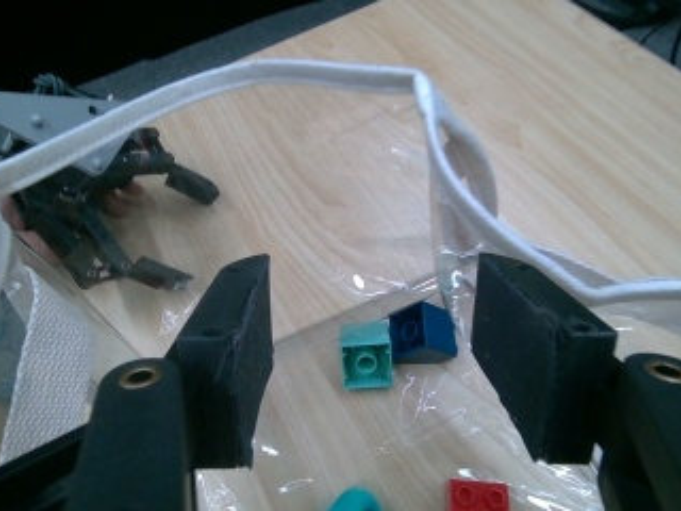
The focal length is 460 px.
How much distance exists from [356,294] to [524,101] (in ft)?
0.81

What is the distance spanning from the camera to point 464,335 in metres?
0.31

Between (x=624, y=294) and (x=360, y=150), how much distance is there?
30.8 cm

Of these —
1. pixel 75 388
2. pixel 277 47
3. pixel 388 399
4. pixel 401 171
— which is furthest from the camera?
pixel 277 47

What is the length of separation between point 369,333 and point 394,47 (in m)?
0.32

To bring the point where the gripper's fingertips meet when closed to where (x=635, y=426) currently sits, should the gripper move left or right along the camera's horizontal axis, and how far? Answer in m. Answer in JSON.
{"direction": "right", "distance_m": 0.034}

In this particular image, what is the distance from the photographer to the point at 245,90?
1.480ft

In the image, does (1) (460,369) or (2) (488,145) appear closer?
(1) (460,369)

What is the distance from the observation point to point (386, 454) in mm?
279

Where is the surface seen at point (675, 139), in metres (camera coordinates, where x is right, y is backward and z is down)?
(0.282, -0.391, -0.098)

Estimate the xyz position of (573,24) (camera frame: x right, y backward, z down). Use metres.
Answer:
(0.239, -0.474, -0.237)

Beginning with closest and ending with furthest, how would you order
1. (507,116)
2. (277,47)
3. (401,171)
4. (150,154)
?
1. (150,154)
2. (401,171)
3. (507,116)
4. (277,47)

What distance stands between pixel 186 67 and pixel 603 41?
4.114 ft

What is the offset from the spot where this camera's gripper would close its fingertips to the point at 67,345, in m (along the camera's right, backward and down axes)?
(-0.106, -0.053, 0.024)

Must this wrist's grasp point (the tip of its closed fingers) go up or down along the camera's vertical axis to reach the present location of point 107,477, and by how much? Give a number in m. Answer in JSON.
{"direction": "down", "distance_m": 0.016}

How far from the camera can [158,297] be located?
34.2 centimetres

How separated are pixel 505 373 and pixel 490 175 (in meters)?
0.12

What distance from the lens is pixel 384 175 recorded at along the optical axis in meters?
0.39

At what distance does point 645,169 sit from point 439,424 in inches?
10.68

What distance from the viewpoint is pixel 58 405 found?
0.525 ft

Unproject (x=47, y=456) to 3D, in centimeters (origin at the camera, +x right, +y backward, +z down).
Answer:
(-4.1, -6.3, 2.8)

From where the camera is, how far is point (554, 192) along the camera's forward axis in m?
0.37

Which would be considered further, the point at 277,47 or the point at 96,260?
the point at 277,47

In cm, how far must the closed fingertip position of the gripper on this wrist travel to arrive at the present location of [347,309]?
21.7

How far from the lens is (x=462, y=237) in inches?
6.62

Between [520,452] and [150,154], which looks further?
[150,154]

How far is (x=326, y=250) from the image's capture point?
1.162 ft
